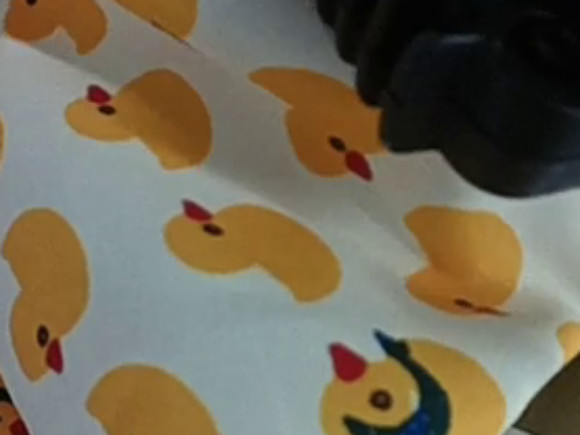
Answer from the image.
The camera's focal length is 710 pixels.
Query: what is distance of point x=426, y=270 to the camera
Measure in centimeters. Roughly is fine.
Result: Its depth is about 11 centimeters.
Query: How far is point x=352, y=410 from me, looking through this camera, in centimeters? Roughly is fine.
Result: The camera is 9 centimeters from point x=352, y=410.
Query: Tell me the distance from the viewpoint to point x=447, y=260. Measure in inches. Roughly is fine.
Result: 4 inches or so.
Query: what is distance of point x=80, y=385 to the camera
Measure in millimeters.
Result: Around 101 millimeters.
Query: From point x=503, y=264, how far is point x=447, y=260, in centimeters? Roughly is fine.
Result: That's roughly 1 centimeter.
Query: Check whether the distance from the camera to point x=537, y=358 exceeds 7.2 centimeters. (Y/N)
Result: Y
